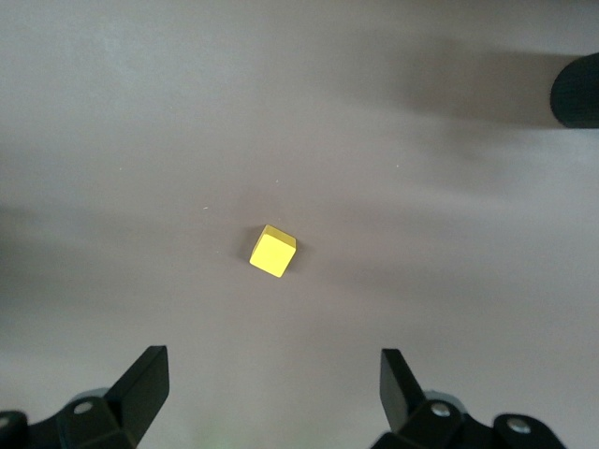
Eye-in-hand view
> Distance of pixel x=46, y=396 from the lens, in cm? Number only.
61.8
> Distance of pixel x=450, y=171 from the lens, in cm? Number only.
52.3
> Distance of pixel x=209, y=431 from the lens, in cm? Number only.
64.4
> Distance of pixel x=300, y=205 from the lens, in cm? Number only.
53.4
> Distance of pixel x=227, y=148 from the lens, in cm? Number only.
50.9
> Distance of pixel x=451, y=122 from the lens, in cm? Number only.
50.4
